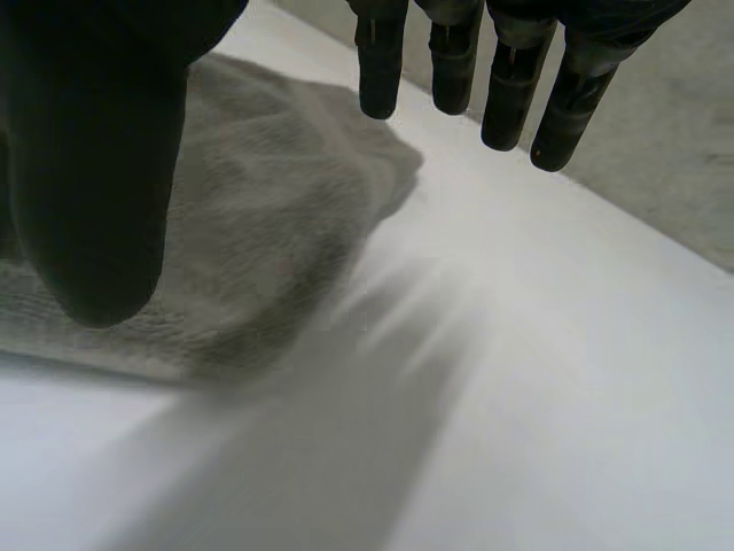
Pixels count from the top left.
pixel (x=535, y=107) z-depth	0.63 meters
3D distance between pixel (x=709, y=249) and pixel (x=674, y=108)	0.19 meters
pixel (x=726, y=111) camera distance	0.53 meters
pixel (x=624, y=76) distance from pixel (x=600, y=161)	0.11 meters
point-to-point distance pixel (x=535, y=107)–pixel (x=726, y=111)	0.22 meters
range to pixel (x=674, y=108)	0.56 meters
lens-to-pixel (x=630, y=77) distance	0.57 meters
